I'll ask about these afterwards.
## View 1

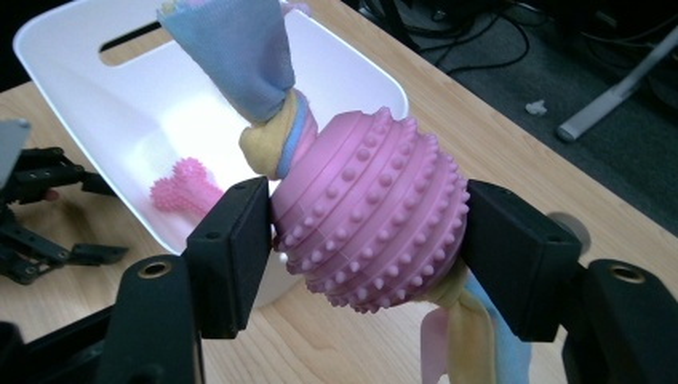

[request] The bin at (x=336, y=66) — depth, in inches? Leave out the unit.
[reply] 11.1
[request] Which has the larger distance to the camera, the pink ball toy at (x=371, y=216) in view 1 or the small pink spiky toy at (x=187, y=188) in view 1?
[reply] small pink spiky toy
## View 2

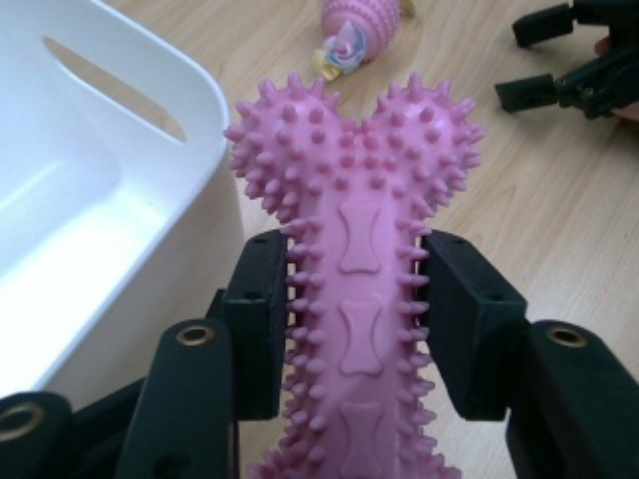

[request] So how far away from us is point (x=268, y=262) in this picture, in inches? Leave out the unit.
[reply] 3.3
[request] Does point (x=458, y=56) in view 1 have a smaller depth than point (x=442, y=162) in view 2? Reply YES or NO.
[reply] NO
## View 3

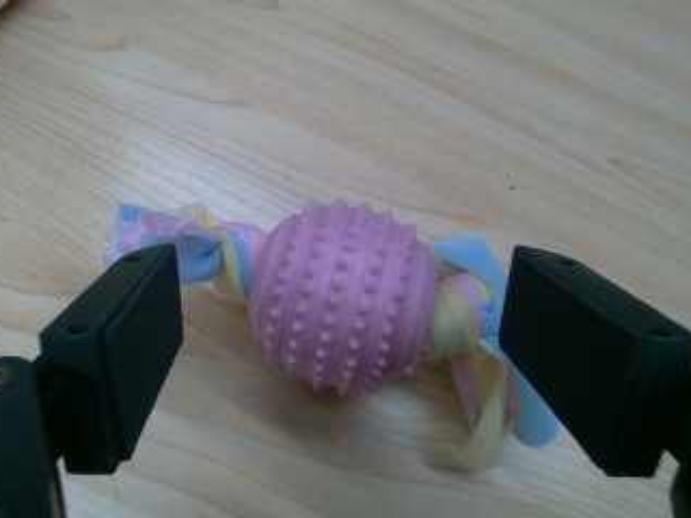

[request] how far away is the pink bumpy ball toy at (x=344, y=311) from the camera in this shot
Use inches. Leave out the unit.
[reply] 4.5
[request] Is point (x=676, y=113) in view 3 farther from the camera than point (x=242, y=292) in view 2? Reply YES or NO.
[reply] YES
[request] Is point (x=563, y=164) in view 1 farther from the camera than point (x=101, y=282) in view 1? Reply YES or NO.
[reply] YES
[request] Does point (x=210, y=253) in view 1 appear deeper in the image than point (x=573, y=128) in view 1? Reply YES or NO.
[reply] NO
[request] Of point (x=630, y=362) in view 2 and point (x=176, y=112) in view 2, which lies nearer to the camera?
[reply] point (x=176, y=112) in view 2
